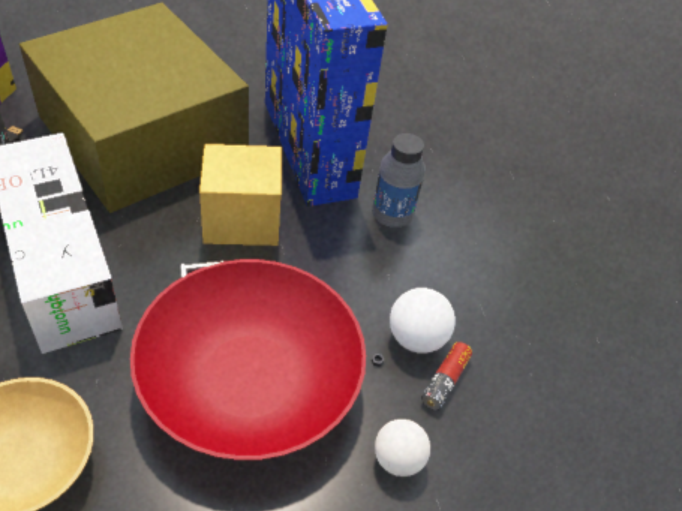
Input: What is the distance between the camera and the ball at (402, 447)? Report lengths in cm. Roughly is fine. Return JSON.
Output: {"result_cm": 53}
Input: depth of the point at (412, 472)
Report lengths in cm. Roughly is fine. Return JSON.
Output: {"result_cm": 54}
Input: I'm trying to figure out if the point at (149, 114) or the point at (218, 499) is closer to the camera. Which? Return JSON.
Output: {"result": "point at (218, 499)"}
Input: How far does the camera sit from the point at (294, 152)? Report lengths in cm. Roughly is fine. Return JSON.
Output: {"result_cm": 75}
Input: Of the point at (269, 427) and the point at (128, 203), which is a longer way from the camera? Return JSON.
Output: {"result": "point at (128, 203)"}
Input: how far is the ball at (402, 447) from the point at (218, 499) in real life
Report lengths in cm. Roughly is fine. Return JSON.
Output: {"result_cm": 15}
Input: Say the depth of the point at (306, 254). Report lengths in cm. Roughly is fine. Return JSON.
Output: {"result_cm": 70}
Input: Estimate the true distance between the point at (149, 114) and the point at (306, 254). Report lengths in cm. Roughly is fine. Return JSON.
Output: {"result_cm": 20}
